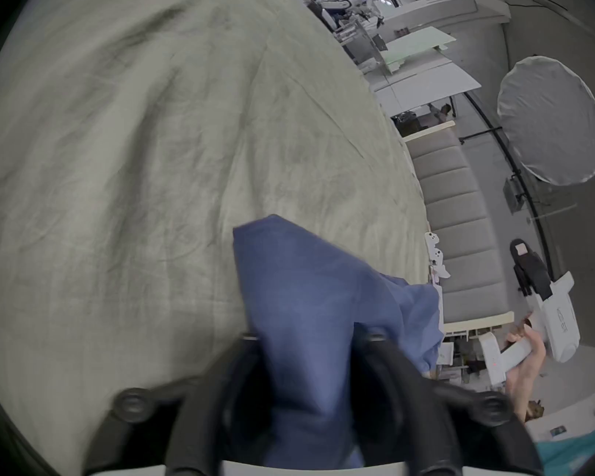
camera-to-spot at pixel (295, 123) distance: 167 mm.
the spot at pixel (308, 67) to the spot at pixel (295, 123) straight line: 155 mm.
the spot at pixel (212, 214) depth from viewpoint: 92 mm.
